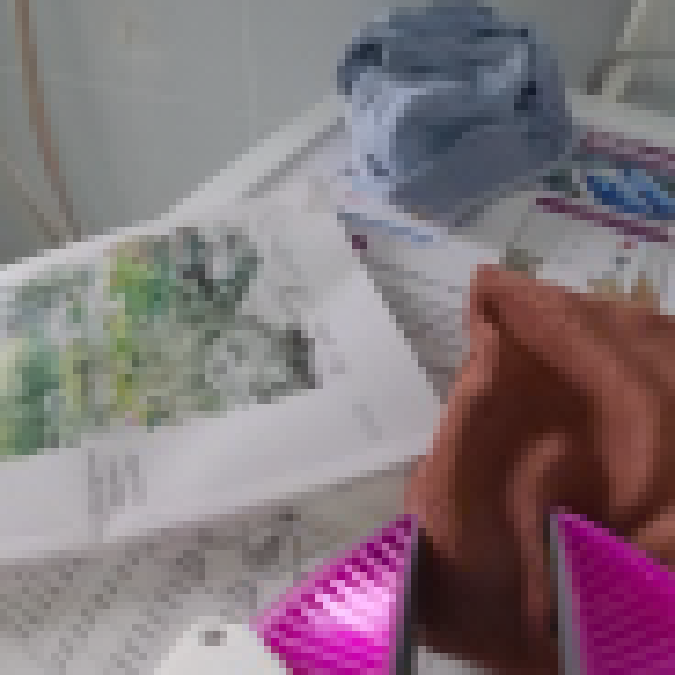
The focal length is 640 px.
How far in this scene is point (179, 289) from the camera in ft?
0.900

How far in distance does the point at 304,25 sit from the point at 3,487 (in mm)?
509

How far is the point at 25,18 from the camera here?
0.598 m

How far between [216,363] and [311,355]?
0.037 metres

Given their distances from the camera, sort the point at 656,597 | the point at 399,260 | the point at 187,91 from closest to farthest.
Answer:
the point at 656,597, the point at 399,260, the point at 187,91

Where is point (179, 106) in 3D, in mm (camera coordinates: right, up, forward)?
(-198, 267, 719)

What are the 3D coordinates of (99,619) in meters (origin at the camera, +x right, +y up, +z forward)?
(-0.080, -0.090, 0.181)

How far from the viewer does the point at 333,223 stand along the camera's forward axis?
1.004ft

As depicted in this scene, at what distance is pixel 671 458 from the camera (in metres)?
0.182

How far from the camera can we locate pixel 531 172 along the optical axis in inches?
13.57

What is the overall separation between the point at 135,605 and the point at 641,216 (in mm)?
313

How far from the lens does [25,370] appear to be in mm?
244

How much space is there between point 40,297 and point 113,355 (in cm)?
6.1

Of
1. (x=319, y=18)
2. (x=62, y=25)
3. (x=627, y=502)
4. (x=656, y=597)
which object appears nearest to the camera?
(x=656, y=597)

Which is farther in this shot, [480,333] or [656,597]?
[480,333]

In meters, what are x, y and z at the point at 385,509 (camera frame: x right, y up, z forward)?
(0.014, -0.057, 0.208)

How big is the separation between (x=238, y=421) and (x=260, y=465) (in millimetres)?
20

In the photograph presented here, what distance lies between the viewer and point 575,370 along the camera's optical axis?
21.1cm

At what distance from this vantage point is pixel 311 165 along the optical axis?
1.208ft

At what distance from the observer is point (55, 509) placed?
0.200 meters

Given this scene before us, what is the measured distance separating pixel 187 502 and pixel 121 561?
1.26 inches

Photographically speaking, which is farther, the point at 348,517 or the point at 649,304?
the point at 649,304

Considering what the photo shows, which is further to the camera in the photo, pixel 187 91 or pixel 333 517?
pixel 187 91
